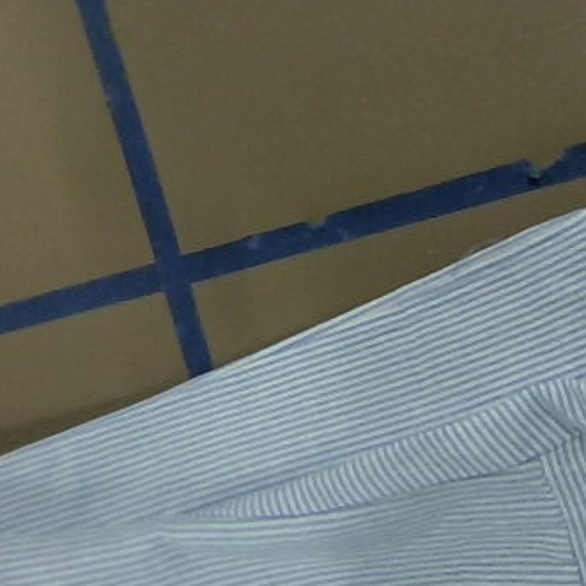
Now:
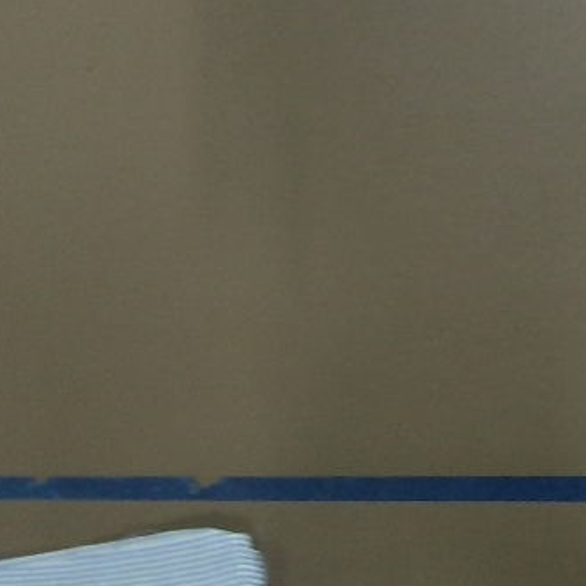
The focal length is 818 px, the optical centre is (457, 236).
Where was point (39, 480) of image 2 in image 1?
[316, 223]
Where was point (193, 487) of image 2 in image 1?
[533, 171]
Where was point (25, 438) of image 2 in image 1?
[280, 175]
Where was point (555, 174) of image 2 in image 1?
out of view
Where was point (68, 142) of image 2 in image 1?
out of view
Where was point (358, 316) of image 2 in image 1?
out of view
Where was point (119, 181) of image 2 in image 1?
out of view
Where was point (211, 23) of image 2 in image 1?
out of view
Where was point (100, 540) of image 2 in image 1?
[419, 275]
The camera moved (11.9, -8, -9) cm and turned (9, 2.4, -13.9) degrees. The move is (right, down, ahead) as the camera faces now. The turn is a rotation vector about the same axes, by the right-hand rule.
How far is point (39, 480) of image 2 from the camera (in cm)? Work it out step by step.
Same point in image 1: (316, 223)
Lens distortion: small
With the camera's turn undone = (316, 223) rotated by (-9, -2.4, 13.9) degrees = (271, 313)
Disparity in x = 271 - 39 = 232 px
Pixels from centre = 271 - 457 = -186 px
Depth = (focal length · move right - pixels from centre · move ahead) / disparity = (818 · 11.9 - (-186) · (-9)) / 232 = (9734.2 - 1674) / 232 = 8060.2 / 232 = 34.7 cm
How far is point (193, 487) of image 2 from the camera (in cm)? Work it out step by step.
Same point in image 1: (533, 171)
Lens distortion: small
With the camera's turn undone = (533, 171) rotated by (-9, -2.4, 13.9) degrees = (497, 315)
Disparity in x = 497 - 193 = 304 px
Pixels from centre = 497 - 457 = 40 px
Depth = (focal length · move right - pixels from centre · move ahead) / disparity = (818 · 11.9 - 40 · (-9)) / 304 = (9734.2 - (-360)) / 304 = 10094.2 / 304 = 33.2 cm
